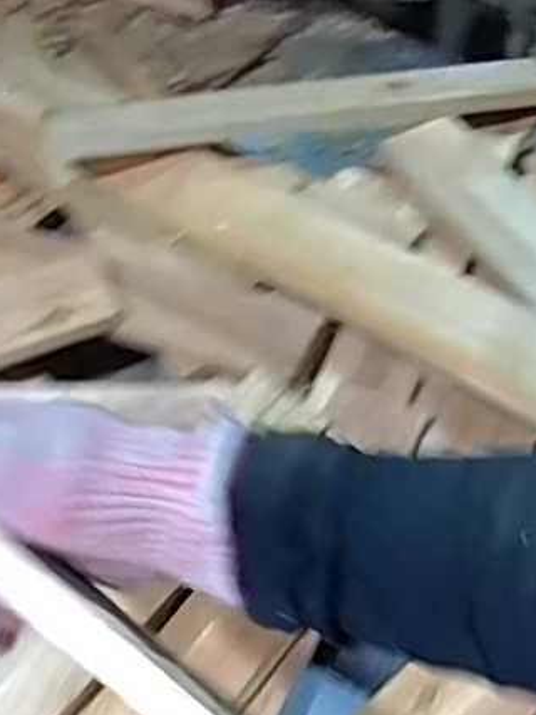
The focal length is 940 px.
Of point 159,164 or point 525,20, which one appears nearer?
point 159,164

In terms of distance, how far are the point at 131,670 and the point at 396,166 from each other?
1.638 ft

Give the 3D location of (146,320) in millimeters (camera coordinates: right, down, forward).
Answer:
(-82, -25, 630)

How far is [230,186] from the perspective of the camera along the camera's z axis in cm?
68.6

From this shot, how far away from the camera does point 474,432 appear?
0.569 m

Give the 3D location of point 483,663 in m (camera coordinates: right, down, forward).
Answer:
(0.070, 0.100, 0.311)

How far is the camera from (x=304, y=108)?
720 mm

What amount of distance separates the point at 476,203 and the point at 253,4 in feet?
1.471

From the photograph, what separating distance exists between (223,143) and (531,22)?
345 millimetres

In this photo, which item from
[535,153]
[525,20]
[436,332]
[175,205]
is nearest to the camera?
[436,332]

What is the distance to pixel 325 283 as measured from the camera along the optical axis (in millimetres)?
632

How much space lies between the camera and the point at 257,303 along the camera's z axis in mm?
631

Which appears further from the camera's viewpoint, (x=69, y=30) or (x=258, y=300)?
(x=69, y=30)

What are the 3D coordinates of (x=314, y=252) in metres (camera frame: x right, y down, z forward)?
(0.031, -0.072, 0.639)

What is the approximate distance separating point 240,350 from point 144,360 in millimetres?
75

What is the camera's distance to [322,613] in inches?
12.34

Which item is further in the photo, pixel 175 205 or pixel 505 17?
pixel 505 17

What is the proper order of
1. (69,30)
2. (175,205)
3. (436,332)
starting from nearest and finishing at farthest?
(436,332) < (175,205) < (69,30)

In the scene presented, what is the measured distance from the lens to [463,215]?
0.674 m

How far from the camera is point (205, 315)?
638 millimetres

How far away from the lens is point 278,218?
2.151ft

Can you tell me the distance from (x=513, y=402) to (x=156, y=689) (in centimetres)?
32.4

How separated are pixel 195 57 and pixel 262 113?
270 millimetres
